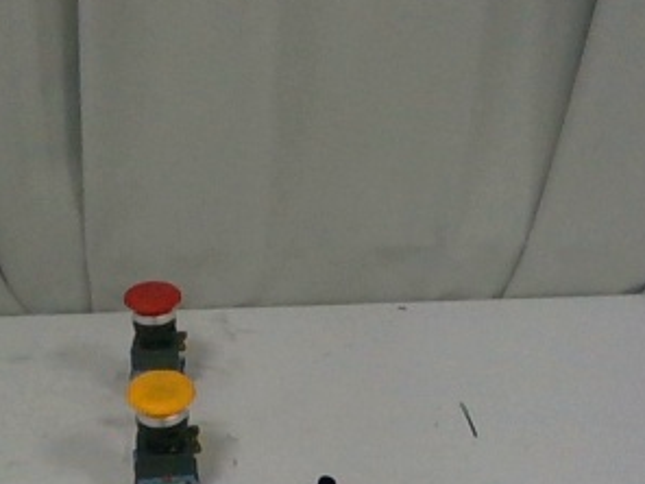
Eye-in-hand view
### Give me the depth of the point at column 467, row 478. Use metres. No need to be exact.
0.53 metres

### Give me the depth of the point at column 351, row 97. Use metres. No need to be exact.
0.62 metres

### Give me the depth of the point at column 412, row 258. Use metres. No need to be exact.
0.70 metres

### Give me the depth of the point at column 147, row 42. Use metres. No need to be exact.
0.58 metres

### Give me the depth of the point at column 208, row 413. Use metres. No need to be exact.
0.58 metres

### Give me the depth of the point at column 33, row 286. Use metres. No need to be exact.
0.67 metres

